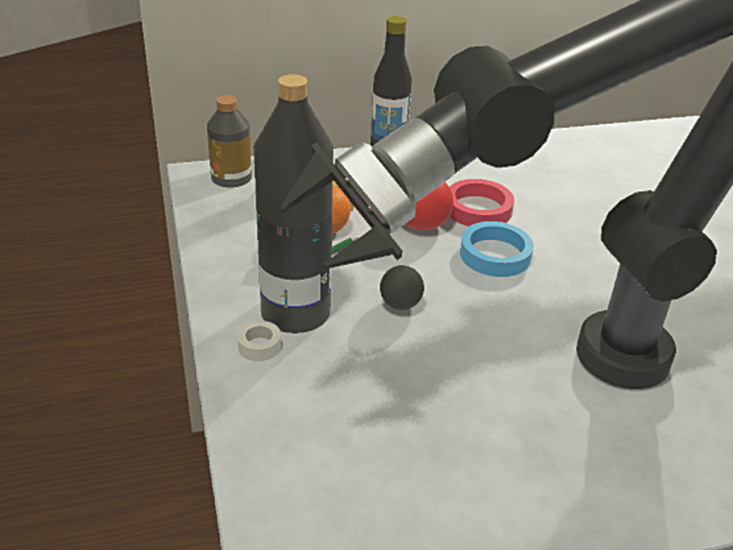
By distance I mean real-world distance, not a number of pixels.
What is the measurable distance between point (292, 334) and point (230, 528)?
282mm

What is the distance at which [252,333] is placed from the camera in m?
1.00

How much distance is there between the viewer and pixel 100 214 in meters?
2.78

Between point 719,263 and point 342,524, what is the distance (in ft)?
2.26

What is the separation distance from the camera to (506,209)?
1222 mm

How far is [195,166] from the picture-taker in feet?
4.36

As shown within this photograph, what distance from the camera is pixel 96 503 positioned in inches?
73.41

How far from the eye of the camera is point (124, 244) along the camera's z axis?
264.6 cm

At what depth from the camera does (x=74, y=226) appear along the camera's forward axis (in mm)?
2715

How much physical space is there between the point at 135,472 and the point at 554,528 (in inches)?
53.14

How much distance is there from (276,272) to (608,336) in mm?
393

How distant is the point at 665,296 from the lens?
0.89 meters

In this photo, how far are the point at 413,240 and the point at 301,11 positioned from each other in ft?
1.77

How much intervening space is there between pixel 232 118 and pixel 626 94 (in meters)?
0.94

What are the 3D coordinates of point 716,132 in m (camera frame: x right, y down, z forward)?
(0.343, -0.139, 0.817)

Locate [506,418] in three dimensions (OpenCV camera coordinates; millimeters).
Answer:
(155, 159, 924)

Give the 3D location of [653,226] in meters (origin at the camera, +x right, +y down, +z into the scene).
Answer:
(0.300, -0.051, 0.873)

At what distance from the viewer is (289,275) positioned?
0.97 m
